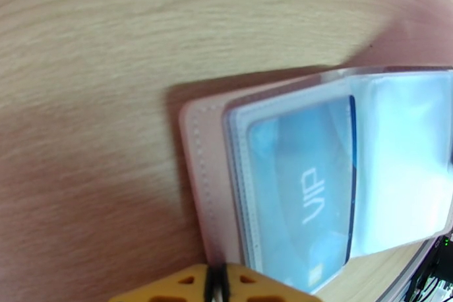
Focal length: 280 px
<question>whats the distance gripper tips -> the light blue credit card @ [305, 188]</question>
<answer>4.3 cm</answer>
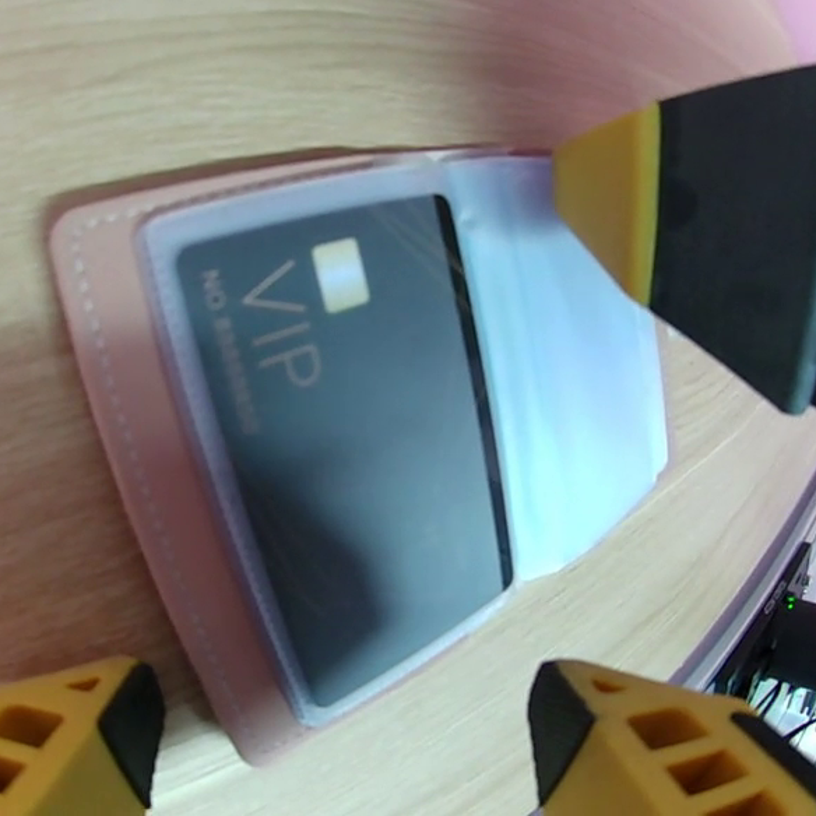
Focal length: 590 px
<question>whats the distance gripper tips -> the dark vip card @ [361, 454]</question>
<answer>4.1 cm</answer>
